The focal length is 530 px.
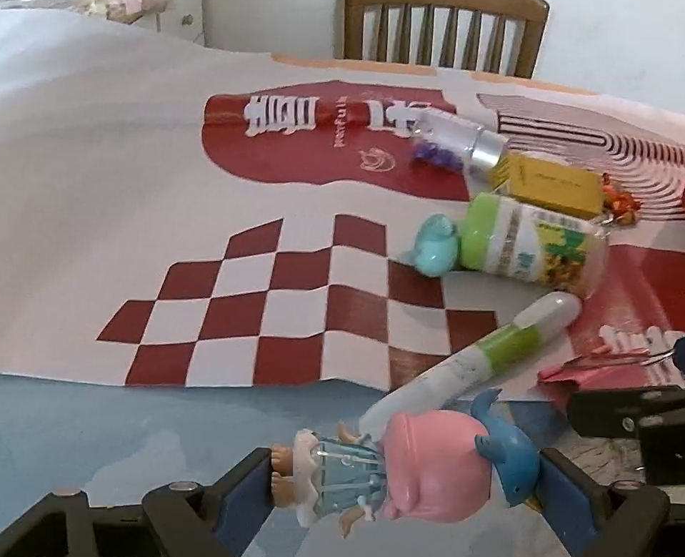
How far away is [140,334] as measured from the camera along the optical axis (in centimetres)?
26.7

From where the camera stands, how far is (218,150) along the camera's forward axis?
411 mm

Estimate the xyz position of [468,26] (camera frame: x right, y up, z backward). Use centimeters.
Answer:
(27.1, 58.7, -111.3)

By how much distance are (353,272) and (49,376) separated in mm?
173

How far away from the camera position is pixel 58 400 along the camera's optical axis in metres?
0.23

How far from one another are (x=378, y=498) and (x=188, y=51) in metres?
0.61

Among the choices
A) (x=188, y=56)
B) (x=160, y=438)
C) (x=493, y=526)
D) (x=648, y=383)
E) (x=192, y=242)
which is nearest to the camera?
(x=493, y=526)

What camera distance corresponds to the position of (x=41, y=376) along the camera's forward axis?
24.4 cm

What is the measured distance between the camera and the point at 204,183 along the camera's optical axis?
0.38 m

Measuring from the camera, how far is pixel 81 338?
264mm

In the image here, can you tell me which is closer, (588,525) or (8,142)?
(588,525)

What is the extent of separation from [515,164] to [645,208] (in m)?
0.14

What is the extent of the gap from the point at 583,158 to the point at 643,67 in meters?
0.99

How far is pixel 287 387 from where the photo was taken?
244 millimetres

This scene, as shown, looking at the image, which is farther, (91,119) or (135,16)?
(135,16)

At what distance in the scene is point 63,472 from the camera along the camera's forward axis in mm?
206

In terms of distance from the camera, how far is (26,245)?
0.33 m

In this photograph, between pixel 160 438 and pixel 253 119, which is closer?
pixel 160 438

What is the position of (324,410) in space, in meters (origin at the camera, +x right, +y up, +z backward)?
(-0.009, -0.059, -0.236)

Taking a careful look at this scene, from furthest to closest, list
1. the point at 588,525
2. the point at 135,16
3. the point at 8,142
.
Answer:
the point at 135,16, the point at 8,142, the point at 588,525

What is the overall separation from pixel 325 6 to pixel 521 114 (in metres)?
0.79

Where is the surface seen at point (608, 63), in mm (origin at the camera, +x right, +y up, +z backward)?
(636, 550, -1135)

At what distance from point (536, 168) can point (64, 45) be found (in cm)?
57.0
